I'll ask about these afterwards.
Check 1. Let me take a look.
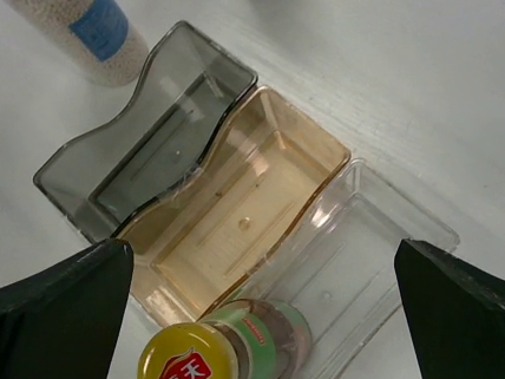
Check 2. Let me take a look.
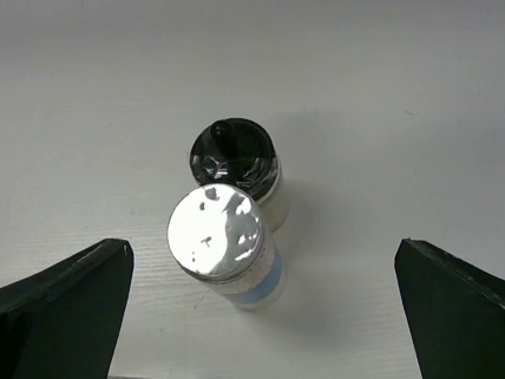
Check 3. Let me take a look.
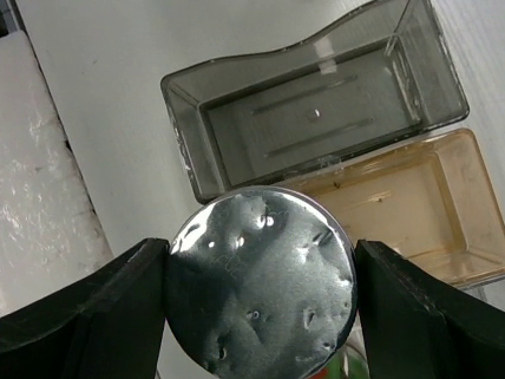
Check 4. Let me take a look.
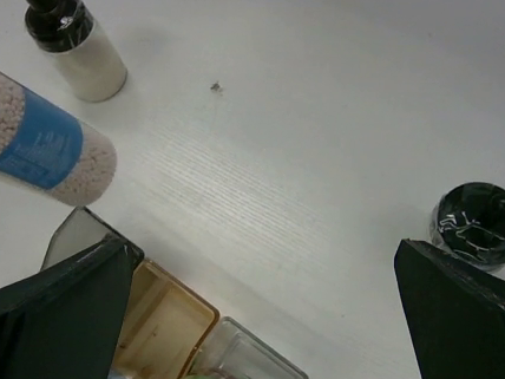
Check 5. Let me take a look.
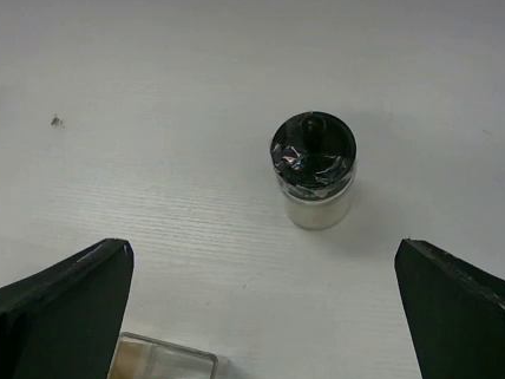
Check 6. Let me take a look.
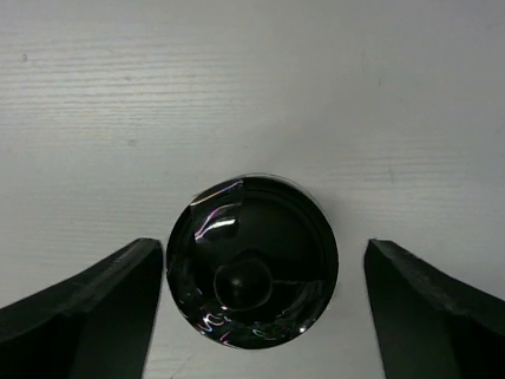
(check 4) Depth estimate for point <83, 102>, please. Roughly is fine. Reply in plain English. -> That's 523 mm.
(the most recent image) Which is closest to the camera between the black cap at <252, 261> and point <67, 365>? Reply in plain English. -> I'd say point <67, 365>.
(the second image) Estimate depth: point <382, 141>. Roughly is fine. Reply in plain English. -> Its depth is about 430 mm.
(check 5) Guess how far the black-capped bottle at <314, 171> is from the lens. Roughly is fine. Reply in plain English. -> Close to 322 mm.
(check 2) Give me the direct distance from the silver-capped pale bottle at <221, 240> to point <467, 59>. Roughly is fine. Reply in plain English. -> I'd say 329 mm.
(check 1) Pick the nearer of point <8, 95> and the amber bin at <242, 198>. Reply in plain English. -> The amber bin at <242, 198> is in front.
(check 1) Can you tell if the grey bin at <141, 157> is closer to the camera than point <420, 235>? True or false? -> false
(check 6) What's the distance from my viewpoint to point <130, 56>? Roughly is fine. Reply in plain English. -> The depth is 275 mm.
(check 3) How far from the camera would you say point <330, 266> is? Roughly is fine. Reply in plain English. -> Maybe 124 mm.
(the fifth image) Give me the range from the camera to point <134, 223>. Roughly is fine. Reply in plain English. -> About 447 mm.
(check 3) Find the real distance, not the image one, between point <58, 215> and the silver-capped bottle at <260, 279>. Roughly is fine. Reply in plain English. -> It comes to 264 mm.
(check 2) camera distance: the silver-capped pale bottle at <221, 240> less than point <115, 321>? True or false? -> false
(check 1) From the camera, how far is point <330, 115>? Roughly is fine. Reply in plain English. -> It's roughly 365 mm from the lens.
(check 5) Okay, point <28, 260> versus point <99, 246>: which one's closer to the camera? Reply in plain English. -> Point <99, 246> is nearer.
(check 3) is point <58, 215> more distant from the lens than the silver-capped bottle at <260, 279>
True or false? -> true
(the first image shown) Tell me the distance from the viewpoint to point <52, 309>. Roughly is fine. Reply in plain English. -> About 98 mm.
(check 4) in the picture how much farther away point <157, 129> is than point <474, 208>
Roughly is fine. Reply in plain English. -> Something like 184 mm.
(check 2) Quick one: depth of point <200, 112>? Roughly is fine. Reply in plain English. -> It's roughly 473 mm from the lens.
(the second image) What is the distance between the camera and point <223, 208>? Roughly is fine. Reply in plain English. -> Maybe 273 mm.
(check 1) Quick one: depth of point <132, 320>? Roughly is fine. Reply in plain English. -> It's roughly 355 mm from the lens.
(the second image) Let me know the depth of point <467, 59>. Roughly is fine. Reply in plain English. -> Its depth is about 446 mm.
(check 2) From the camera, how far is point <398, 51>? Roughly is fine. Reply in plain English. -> About 461 mm from the camera.
